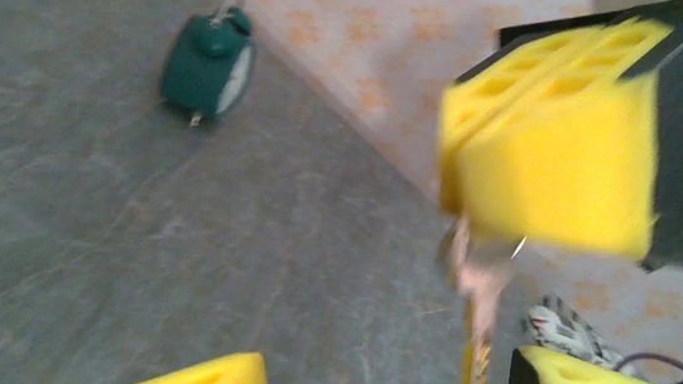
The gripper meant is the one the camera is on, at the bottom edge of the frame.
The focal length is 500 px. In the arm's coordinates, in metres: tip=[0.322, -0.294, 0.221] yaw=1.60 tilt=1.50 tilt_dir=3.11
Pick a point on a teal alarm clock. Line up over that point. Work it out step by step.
Teal alarm clock: pixel (211, 60)
Going straight down, the gripper lands: below the image
Offset right in the image ~ -0.093 m
Offset up in the image ~ 0.349 m
Image right, in the arm's axes = (cos(yaw), sin(yaw)) = (cos(1.60), sin(1.60)) = (-0.029, 1.000)
Image up, in the arm's axes = (-sin(yaw), cos(yaw)) = (-1.000, -0.029)
Move = offset right * image right + offset up * image up = -0.093 * (-0.029, 1.000) + 0.349 * (-1.000, -0.029) = (-0.346, -0.103) m
Target = tip + move = (0.322, -0.294) + (-0.346, -0.103) = (-0.024, -0.397) m
Distance to move = sqrt((-0.346)**2 + (-0.103)**2) = 0.361 m
Lined up to begin with (within 0.02 m)? 0.361 >= 0.02, so no
